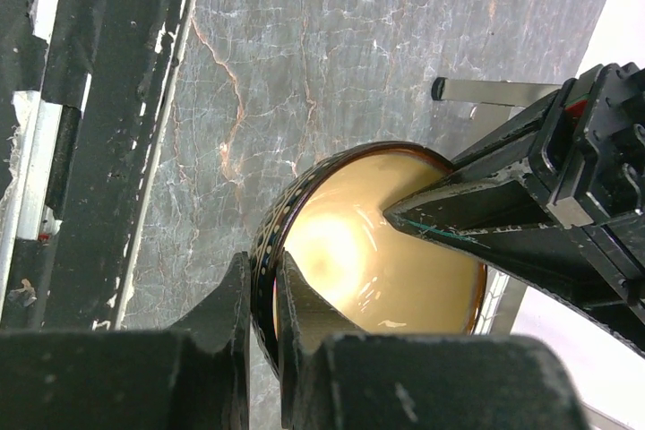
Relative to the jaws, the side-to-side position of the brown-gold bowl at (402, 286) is seven centimetres to the right.
